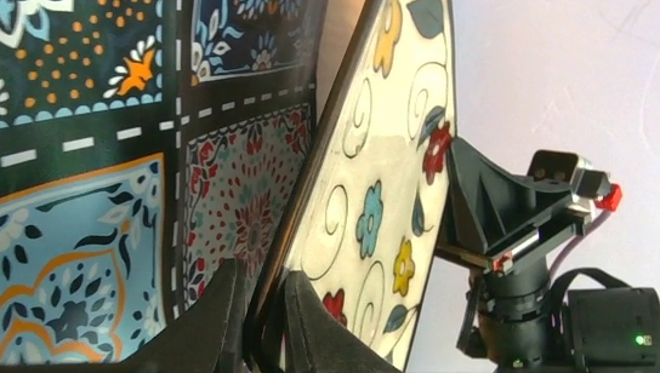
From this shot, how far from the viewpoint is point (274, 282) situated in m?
0.133

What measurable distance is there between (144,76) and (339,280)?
102mm

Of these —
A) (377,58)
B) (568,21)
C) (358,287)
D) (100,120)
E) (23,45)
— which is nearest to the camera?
(23,45)

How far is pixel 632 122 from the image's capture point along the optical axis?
0.648m

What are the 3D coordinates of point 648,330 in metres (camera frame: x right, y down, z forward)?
(0.225, 0.103, 0.395)

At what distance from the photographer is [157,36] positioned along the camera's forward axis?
0.458 ft

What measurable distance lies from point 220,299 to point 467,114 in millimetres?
637

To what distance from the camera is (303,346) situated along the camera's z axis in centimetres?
8.5

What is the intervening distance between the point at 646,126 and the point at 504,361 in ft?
1.210

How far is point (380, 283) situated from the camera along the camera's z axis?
0.254 m

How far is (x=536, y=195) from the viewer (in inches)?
16.00

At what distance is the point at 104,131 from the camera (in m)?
0.130

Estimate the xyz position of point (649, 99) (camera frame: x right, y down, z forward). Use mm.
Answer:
(356, -96, 637)

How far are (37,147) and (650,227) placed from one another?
0.710m

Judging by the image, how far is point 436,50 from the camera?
0.262m

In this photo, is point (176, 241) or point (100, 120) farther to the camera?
point (176, 241)

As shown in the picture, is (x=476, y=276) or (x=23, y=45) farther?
(x=476, y=276)

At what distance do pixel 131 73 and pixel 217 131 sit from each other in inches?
2.09

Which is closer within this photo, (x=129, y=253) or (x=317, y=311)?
(x=317, y=311)

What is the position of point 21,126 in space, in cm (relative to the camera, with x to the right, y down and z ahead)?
(-6.7, -1.3, 10.7)

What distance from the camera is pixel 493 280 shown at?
40.4 centimetres

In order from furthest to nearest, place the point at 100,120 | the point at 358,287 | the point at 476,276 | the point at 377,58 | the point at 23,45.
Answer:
the point at 476,276 → the point at 358,287 → the point at 377,58 → the point at 100,120 → the point at 23,45

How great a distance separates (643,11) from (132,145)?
0.648m
